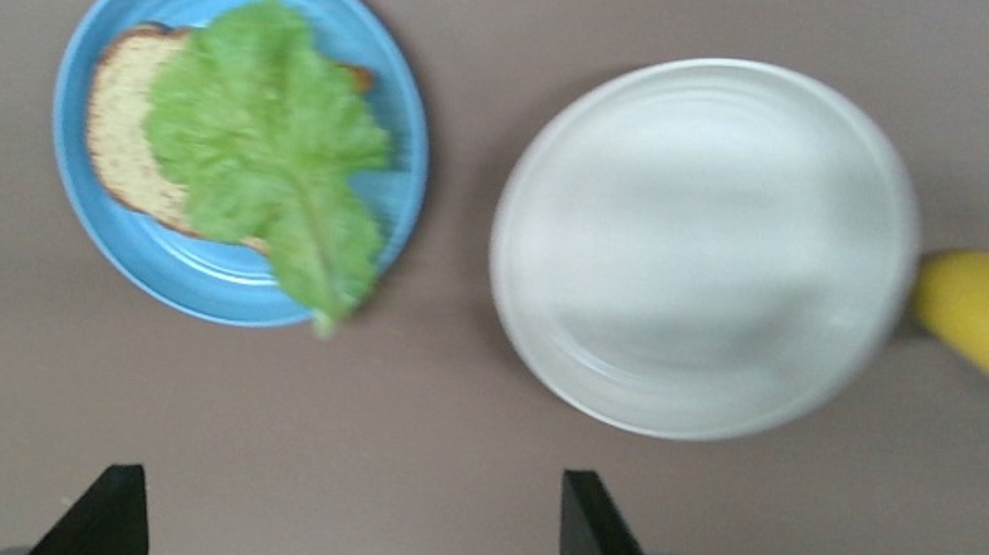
Would the centre of the photo get closer to the lettuce if the lettuce were nudged slightly rightward?
Yes

Someone faces the lens and wants the lettuce. Starting from the yellow bottle near 949,297, which way should they reach, their left or right?
Right

